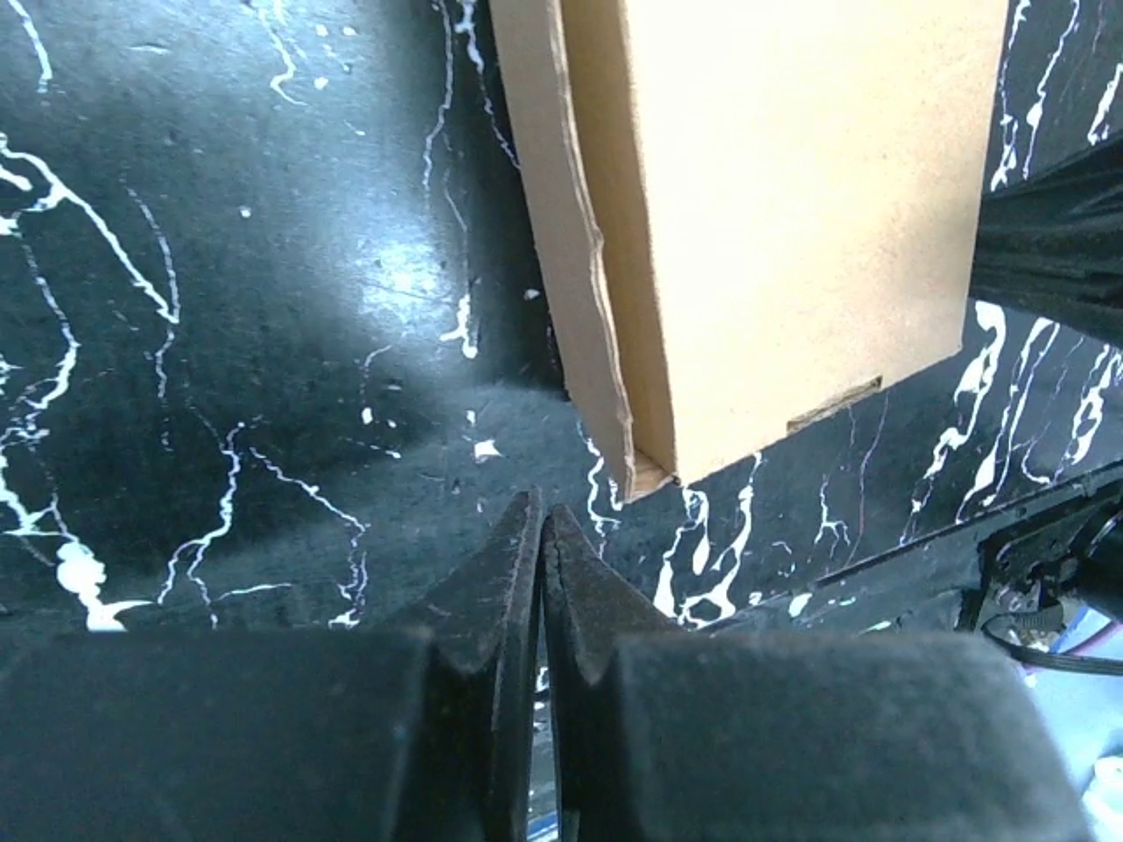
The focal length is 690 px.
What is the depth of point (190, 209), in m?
0.133
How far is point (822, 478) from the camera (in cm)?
25.8
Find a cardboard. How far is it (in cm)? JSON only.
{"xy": [755, 174], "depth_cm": 12.7}
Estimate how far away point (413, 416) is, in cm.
17.2
